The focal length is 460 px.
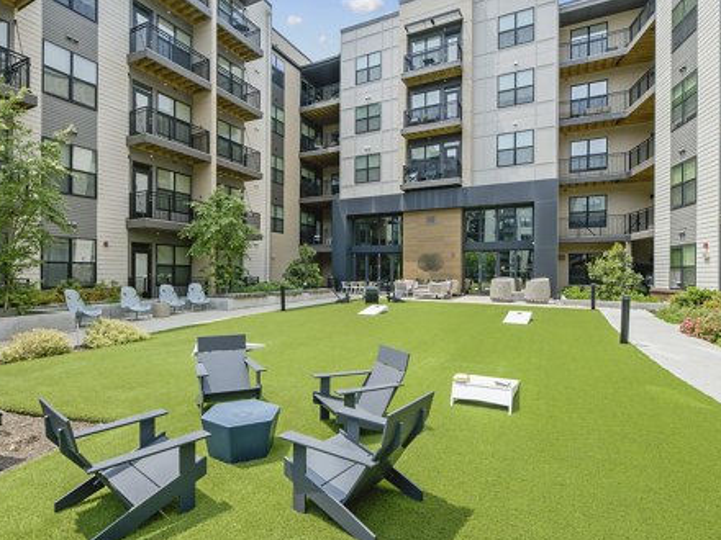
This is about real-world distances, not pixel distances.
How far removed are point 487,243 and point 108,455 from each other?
2851cm

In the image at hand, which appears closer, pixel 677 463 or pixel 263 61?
pixel 677 463

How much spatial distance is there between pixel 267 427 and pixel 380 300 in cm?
2125

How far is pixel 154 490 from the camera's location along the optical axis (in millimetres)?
3598

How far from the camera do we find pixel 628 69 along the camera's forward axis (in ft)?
96.8

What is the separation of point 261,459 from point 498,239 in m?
28.1

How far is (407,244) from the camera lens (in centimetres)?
3252

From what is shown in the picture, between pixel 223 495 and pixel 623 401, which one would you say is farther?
pixel 623 401

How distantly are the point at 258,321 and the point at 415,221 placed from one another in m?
18.5

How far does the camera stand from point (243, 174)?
1073 inches

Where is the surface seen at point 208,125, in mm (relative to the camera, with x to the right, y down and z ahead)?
(-8147, -7762, 24346)

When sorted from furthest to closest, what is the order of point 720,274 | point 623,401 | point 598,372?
1. point 720,274
2. point 598,372
3. point 623,401

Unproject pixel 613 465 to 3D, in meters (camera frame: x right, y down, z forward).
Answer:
(2.52, 1.96, 4.74)

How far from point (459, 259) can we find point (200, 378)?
1043 inches

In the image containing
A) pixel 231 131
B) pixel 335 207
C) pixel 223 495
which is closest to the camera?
pixel 223 495

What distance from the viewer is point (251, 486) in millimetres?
4106

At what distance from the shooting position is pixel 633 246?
2971 cm

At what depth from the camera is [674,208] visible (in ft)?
71.9

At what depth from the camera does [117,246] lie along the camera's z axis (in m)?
20.4

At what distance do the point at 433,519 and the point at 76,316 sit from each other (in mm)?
13881

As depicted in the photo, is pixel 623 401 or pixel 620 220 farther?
pixel 620 220

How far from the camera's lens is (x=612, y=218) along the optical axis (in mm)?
29613

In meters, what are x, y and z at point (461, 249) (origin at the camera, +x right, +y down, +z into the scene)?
(6.60, -1.36, 30.97)
